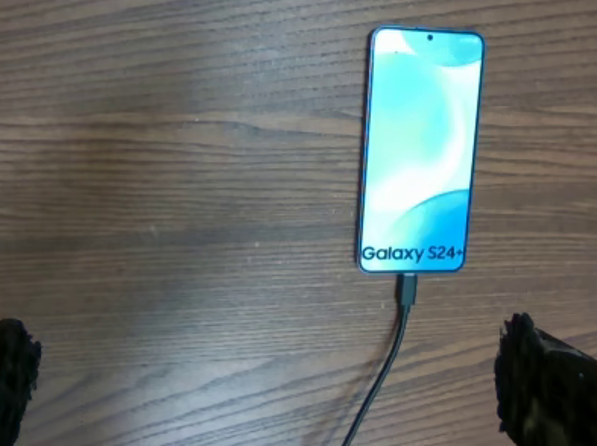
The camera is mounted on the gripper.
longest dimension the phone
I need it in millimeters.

156

